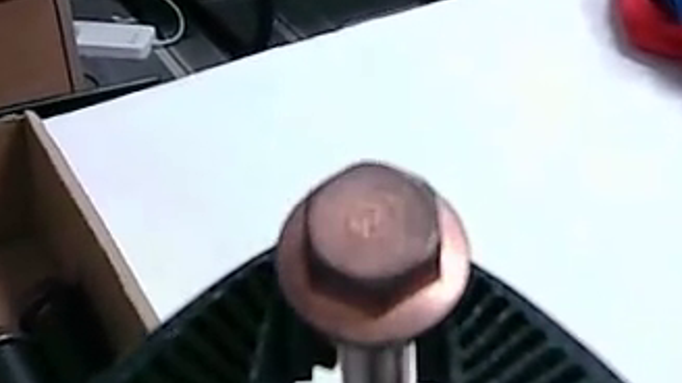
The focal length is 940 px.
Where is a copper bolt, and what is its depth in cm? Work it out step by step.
Position in the image: (373, 248)
Opposite edges: (280, 276), (425, 332)
Apparent size = sqrt((425 - 280)^2 + (332 - 276)^2) = 155 px
Actual size: about 1.9 cm
Depth = focal length * actual size / apparent size = 940 * 1.9 / 155 = 11.5 cm
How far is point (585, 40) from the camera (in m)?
0.485
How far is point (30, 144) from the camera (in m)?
0.326
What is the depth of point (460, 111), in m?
0.429
